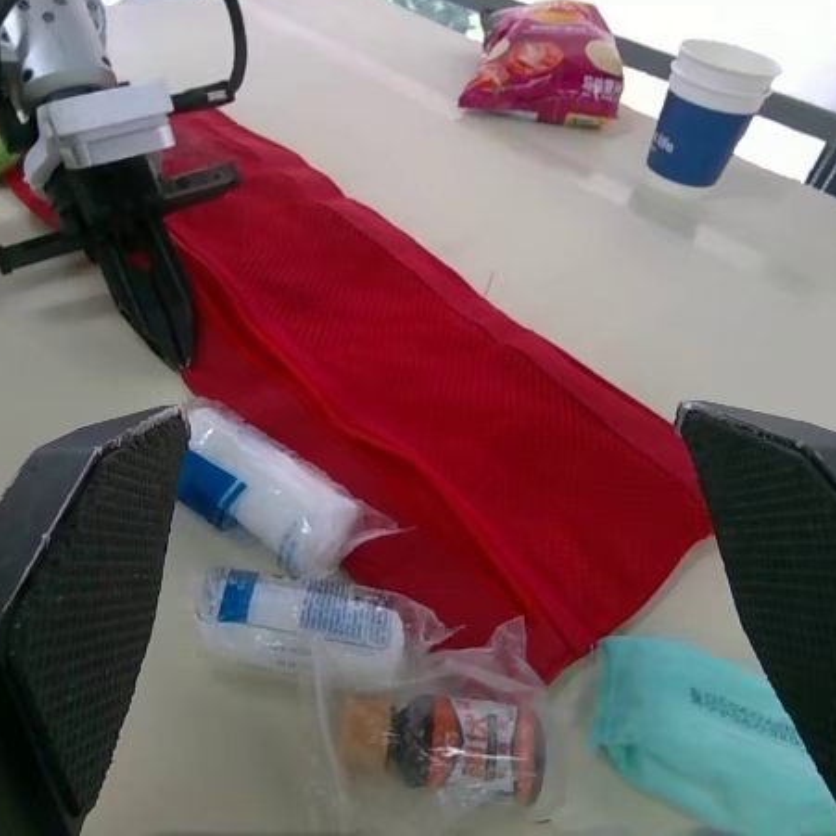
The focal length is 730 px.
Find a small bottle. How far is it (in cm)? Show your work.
Pixel: (481, 747)
Endpoints: (341, 728), (544, 758)
Size in the image = √((544 - 341)² + (758 - 728)²) = 205 px
Actual size ≈ 6.4 cm
Depth = focal length × actual size / size in the image = 730 × 6.4 / 205 = 22.8 cm
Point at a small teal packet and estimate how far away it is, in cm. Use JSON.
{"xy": [699, 733], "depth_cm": 22.9}
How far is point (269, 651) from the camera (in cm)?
24.0
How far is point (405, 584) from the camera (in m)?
0.268
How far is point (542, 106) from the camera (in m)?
0.626
